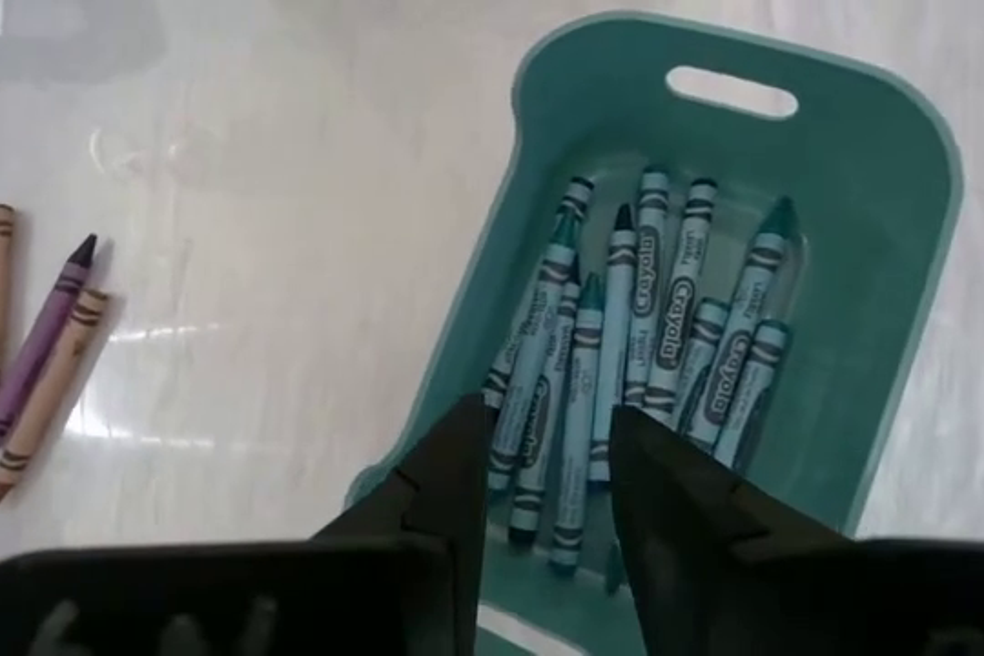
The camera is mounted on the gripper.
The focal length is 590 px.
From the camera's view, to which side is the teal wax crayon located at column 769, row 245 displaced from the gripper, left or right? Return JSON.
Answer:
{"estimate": "right"}
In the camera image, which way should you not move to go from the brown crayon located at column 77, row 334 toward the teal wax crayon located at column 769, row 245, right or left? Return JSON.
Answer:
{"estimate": "left"}
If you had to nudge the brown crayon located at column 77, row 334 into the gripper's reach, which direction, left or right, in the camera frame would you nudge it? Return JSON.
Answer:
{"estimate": "right"}
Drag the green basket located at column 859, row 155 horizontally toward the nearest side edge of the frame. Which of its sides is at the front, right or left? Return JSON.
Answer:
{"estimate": "right"}
